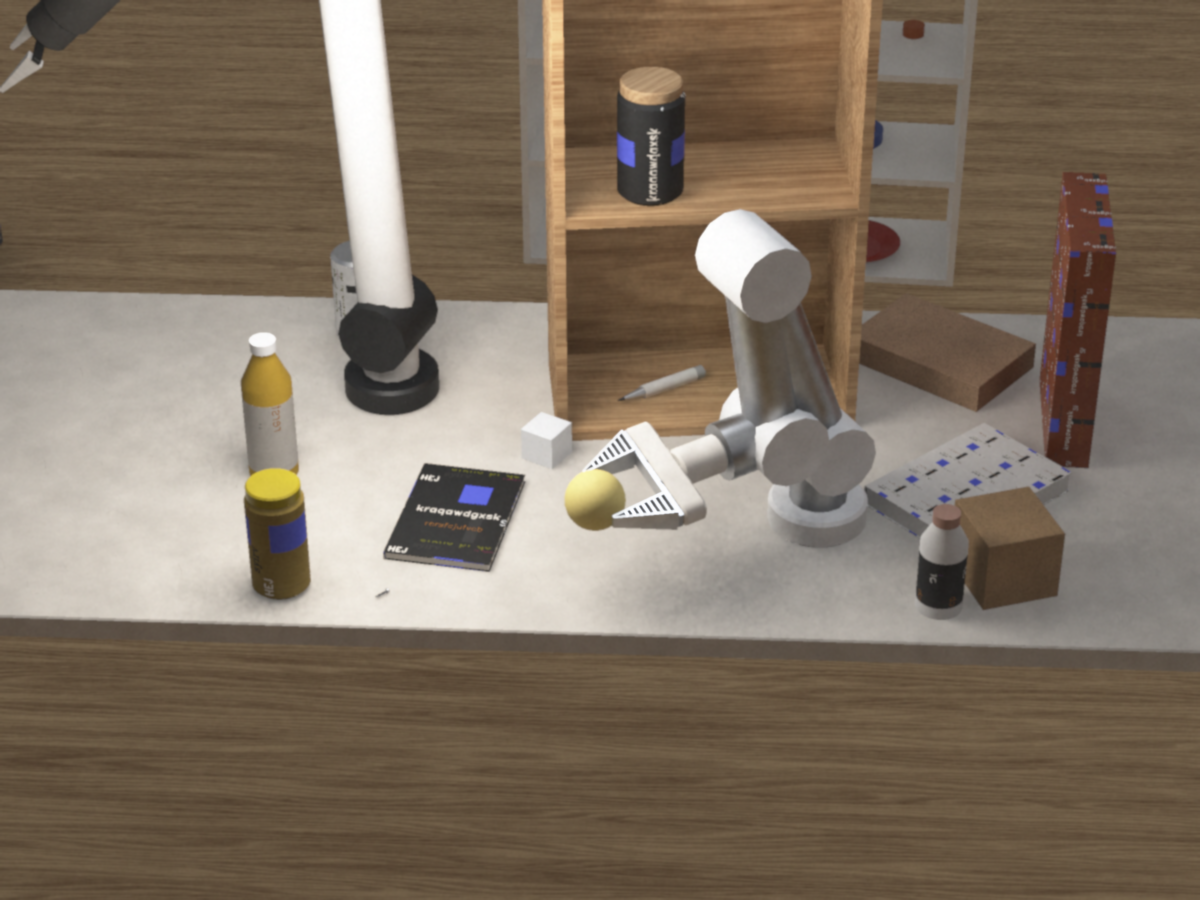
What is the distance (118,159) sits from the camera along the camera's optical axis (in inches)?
211.71

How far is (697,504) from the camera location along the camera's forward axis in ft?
8.984

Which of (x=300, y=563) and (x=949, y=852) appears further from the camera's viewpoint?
(x=949, y=852)

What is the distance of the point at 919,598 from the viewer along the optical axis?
9.125ft

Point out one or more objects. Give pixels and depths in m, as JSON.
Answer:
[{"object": "cube", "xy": [546, 440], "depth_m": 3.000}, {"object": "jar", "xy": [650, 136], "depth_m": 2.867}]

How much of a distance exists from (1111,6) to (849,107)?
325.7cm

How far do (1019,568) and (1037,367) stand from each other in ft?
1.638

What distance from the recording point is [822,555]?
287.8 centimetres

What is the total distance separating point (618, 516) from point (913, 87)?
3.125m

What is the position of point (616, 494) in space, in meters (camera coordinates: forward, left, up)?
(2.732, -0.018, -0.048)

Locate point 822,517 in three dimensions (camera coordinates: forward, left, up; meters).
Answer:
(2.879, -0.252, -0.076)

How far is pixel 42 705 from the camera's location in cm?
389.8

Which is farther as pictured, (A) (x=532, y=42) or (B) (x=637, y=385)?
(A) (x=532, y=42)

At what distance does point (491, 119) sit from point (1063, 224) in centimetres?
271.7

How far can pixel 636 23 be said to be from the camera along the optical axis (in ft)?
9.710

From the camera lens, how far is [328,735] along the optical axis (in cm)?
383.9

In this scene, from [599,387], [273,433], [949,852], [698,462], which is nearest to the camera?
[698,462]

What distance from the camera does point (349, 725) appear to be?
3.858m
